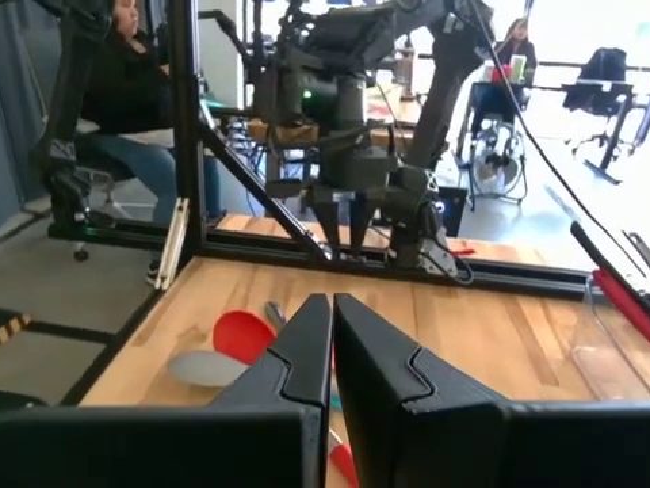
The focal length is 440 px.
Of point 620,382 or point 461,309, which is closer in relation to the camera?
point 620,382

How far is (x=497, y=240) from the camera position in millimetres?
2847

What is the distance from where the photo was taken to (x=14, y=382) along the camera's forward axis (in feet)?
4.812

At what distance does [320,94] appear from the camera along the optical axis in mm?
445

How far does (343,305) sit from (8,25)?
116.50 inches

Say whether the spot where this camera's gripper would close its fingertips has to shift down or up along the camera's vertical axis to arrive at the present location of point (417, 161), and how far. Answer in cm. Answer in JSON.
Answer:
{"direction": "up", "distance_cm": 14.1}

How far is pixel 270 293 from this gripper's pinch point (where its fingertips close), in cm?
56.9

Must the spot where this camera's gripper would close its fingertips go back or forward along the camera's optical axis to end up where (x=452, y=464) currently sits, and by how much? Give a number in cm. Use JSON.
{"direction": "back", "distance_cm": 6.1}

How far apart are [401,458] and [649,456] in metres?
0.033

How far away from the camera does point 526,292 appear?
2.364 ft

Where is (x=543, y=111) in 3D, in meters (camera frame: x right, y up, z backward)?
(1.883, 1.141, -3.904)

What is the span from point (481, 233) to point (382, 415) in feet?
9.892

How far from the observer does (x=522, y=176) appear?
352.5cm

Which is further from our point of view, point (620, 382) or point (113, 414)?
point (620, 382)

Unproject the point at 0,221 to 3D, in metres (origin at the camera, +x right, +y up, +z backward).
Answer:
(-1.825, 0.126, -2.347)

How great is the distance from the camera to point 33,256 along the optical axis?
223.2 centimetres

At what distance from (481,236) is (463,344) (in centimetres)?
242.0

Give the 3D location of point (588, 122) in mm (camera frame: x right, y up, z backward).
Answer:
(2285, 1055, -3951)

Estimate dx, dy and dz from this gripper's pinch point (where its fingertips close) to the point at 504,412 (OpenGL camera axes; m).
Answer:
(0.012, 0.003, 0.071)

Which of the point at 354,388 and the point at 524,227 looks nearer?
the point at 354,388

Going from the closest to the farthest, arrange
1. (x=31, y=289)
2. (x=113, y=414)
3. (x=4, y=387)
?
(x=113, y=414) → (x=4, y=387) → (x=31, y=289)

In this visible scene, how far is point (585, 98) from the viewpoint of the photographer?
3.885m

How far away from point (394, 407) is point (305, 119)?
41.9 centimetres

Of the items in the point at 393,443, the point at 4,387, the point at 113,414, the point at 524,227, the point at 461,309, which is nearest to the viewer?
the point at 113,414

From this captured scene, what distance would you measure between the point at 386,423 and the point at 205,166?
67.4cm

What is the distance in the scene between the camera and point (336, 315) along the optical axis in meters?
0.094

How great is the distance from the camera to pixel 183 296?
2.107 feet
